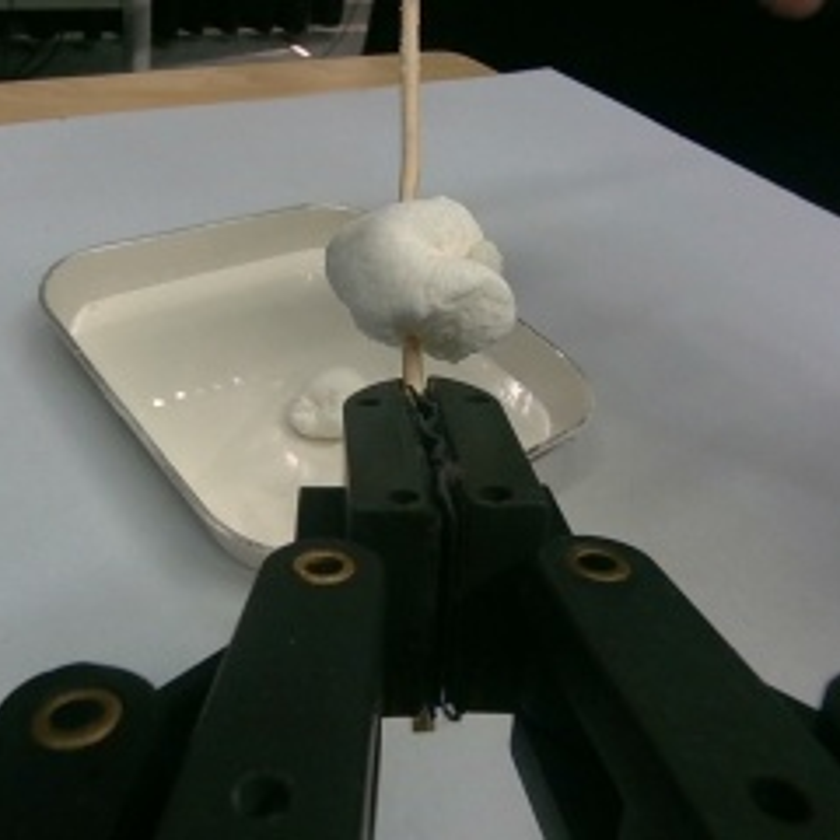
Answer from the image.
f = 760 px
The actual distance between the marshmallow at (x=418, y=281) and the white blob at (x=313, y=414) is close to 13.4 centimetres.
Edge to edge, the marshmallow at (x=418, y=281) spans 2.5 centimetres.
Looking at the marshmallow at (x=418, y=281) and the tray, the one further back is the tray.
